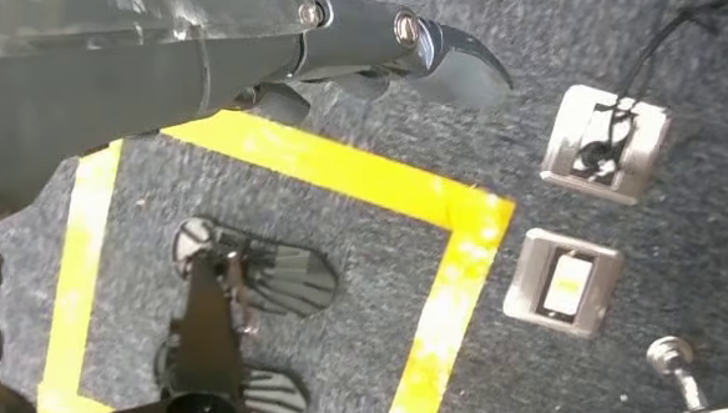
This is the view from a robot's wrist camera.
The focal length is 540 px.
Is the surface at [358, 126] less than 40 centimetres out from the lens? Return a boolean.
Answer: False
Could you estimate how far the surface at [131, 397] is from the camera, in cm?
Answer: The camera is 84.6 centimetres from the surface at [131, 397].
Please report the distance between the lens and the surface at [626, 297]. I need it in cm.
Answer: 64.9 centimetres from the camera.
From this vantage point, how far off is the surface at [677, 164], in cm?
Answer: About 61.1 centimetres from the camera.
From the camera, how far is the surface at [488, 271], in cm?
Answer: Somewhere near 67.8 centimetres.
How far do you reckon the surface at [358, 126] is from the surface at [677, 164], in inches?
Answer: 14.9 inches or so.
